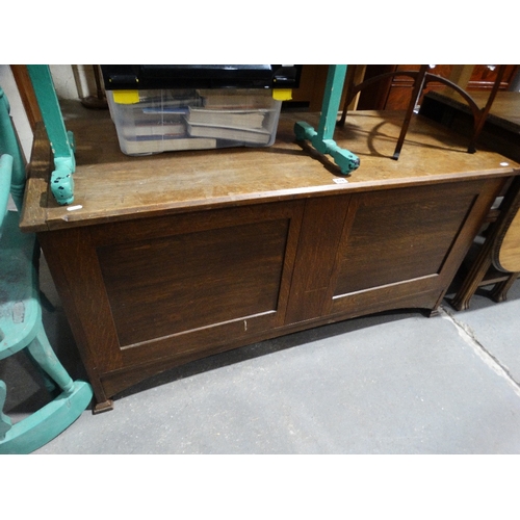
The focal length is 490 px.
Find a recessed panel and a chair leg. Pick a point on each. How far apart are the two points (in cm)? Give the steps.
Recessed panel: pixel (193, 278), depth ≈ 114.0 cm
Chair leg: pixel (50, 361), depth ≈ 111.7 cm
Difference across the image ≈ 37.2 cm
Depth difference = 114.0 - 111.7 = 2.3 cm
Total distance = √(difference across the image² + depth difference²) = √(37.2² + 2.3²) = 37.3 cm
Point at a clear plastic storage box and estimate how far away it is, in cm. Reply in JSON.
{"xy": [193, 120], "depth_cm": 113.8}
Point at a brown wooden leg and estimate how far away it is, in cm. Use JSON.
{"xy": [472, 281], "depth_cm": 160.3}
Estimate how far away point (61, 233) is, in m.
0.949
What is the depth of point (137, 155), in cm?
114.1
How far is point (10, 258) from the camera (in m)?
1.136
